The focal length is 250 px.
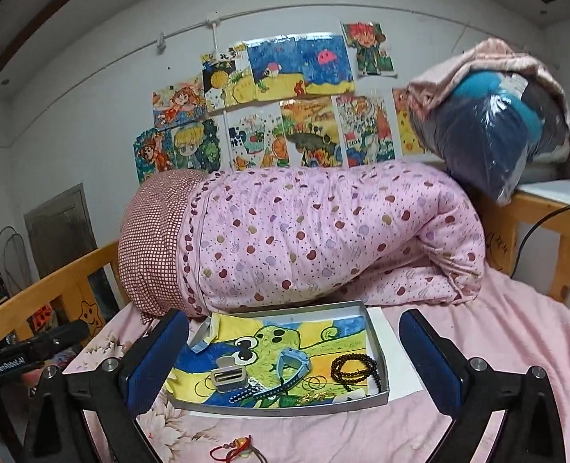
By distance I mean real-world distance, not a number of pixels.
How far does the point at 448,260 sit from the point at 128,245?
0.780 meters

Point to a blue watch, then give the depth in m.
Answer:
(292,365), 0.380 m

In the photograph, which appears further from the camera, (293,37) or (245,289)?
(293,37)

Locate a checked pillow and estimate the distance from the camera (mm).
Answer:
(155, 240), 577 mm

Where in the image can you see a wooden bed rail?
(565, 216)

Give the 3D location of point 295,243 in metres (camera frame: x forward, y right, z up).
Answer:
(0.495, 0.020, -0.023)

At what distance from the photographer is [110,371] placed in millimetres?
60

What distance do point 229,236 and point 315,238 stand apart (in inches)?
7.79

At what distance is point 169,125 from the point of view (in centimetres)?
112.1

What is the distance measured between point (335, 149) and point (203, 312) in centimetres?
95.6

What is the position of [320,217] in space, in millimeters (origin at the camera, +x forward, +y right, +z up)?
(506, 72, 29)

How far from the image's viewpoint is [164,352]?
3.34 inches

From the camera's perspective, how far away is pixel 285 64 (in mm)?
1055

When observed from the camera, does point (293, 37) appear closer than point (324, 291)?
No

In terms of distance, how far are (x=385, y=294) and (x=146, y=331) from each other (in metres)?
0.587

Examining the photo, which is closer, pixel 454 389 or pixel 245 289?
pixel 454 389

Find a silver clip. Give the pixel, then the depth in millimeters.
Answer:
(229, 377), 357 millimeters

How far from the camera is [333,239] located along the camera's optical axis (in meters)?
0.465

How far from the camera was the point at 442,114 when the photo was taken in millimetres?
476

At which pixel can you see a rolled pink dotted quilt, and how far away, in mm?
[319, 232], 486 mm

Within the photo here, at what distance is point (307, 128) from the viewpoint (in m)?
1.136

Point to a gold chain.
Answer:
[317,397]

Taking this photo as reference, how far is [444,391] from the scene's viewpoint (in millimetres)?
60
